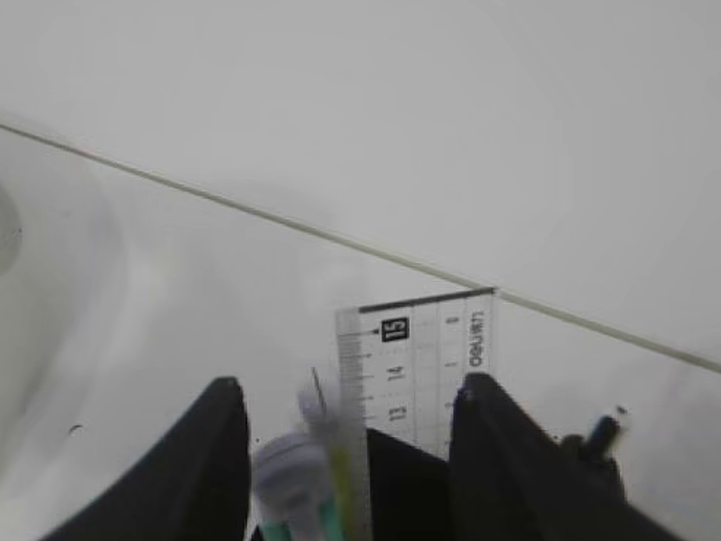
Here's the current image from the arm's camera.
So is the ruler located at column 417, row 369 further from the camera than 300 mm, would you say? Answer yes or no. no
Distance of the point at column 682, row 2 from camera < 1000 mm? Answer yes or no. yes
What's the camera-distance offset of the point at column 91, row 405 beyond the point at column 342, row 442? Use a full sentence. The point at column 91, row 405 is farther from the camera than the point at column 342, row 442 by 120 mm.
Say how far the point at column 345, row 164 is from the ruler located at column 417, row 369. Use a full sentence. The point at column 345, row 164 and the ruler located at column 417, row 369 are 203 mm apart.
